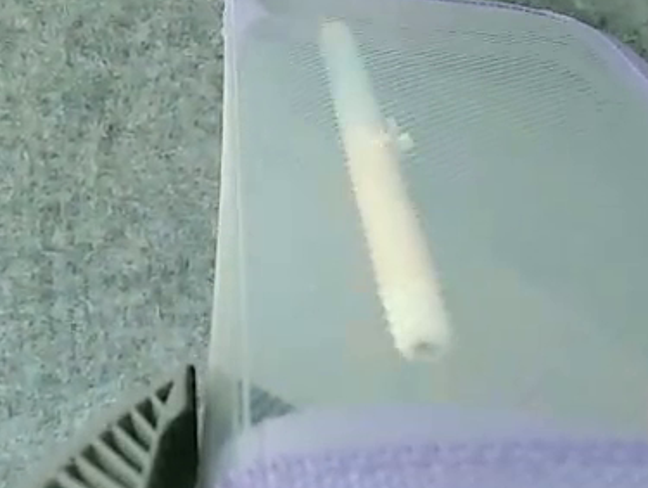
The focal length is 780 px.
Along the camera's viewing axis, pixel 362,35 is 20.6 cm out.
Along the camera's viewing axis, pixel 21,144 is 26.3 cm out.
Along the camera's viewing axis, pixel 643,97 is 23.1 cm out.
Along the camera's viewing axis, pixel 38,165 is 26.3 cm out.
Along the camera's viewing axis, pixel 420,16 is 22.5 cm out.
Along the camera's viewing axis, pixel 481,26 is 22.3 cm out.
